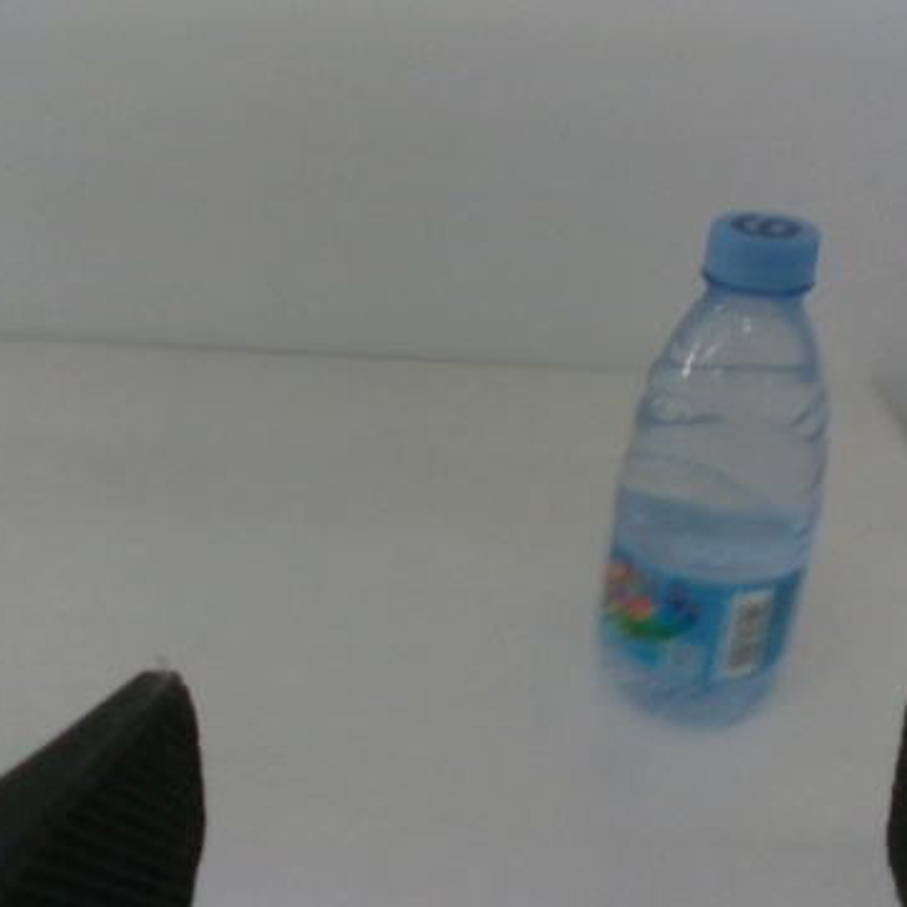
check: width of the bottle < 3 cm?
no

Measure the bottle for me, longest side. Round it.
16 cm

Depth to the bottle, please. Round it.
34 cm

